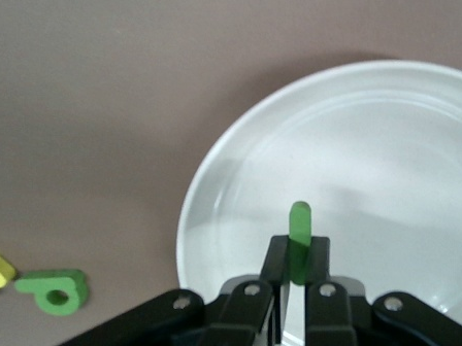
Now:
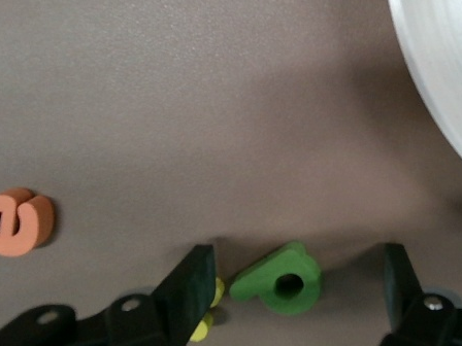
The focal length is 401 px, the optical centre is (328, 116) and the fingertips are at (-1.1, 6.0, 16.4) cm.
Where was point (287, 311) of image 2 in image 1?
[49, 310]
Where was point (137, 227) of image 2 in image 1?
out of view
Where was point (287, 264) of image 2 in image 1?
[63, 285]
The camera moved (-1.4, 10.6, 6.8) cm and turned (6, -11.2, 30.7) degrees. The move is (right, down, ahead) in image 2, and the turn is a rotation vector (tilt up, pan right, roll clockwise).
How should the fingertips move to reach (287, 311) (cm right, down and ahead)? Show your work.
Match in image 1: (49, 310)
Lens distortion: small
Corrected for the turn = (49, 310) rotated by (-6, 11.2, -30.7) degrees = (275, 441)
Parallax in y = 441 - 311 = 130 px
Pixels from centre = 441 - 116 = 325 px
Depth = (focal length × move down - pixels from centre × move ahead) / parallax = (401 × 10.6 - 325 × 6.8) / 130 = (4250.6 - 2210) / 130 = 2040.6 / 130 = 15.7 cm
Right of the camera = (x - centre x) × depth / focal length = (287 - 328) × 15.7 / 401 = -1.6 cm
Down from the camera = (y - centre y) × depth / focal length = (311 - 116) × 15.7 / 401 = 7.6 cm
From the fingertips = (right, down, depth) - fingertips = (-1.6, 7.6, 15.7) - (-1.1, 6.0, 16.4) = (-0.5, 1.6, -0.7) cm
If I closed now, would that point be between the fingertips? maybe
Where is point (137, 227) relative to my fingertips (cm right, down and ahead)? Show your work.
Match in image 1: out of view, so can't triangulate
Depth by eye ≈ 15.5 cm
Right of the camera = (x - centre x) × depth / focal length = (137 - 328) × 15.5 / 401 = -7.4 cm
Down from the camera = (y - centre y) × depth / focal length = (227 - 116) × 15.5 / 401 = 4.3 cm
From the fingertips = (right, down, depth) - fingertips = (-7.4, 4.3, 15.5) - (-1.1, 6.0, 16.4) = (-6.3, -1.7, -0.9) cm
If I closed now, would that point be between the fingertips? no
